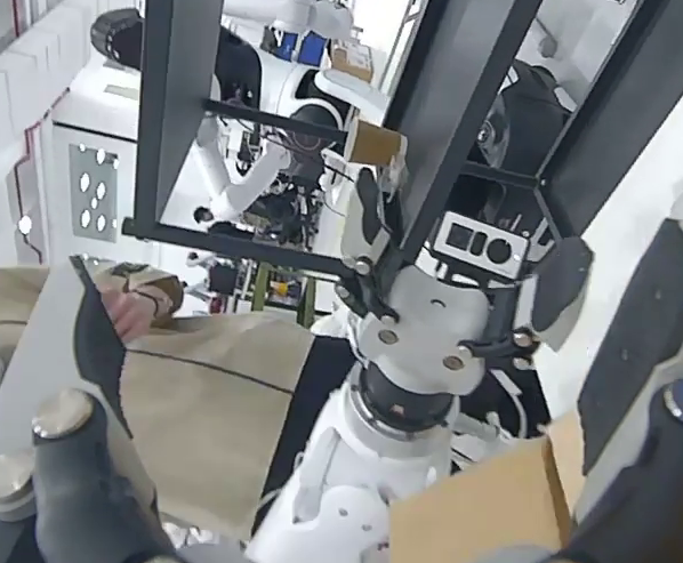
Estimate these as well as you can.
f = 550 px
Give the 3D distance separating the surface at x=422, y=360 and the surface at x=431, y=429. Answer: 7.2 centimetres
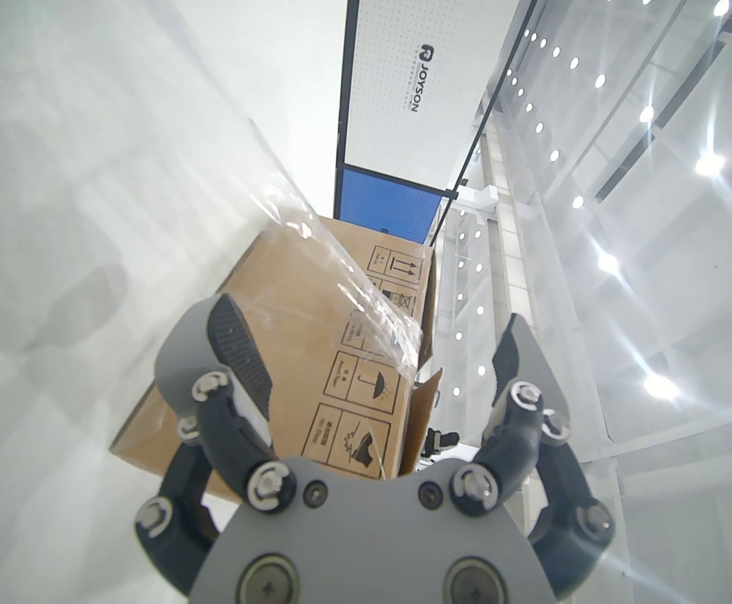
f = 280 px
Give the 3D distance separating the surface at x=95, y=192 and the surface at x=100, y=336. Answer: 6.5 centimetres
